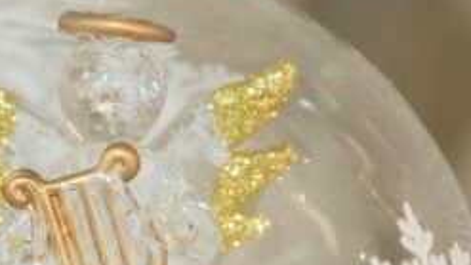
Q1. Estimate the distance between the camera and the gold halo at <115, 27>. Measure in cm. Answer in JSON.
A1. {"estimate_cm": 31.6}

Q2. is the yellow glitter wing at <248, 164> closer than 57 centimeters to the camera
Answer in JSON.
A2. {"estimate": true}

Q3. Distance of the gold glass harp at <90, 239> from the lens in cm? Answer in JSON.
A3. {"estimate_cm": 31.3}

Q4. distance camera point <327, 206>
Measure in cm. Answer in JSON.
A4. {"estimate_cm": 32.9}

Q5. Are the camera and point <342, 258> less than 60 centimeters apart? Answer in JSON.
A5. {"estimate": true}

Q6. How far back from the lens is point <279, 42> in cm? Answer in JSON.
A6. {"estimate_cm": 33.4}

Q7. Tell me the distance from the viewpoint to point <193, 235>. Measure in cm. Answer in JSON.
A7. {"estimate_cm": 31.9}

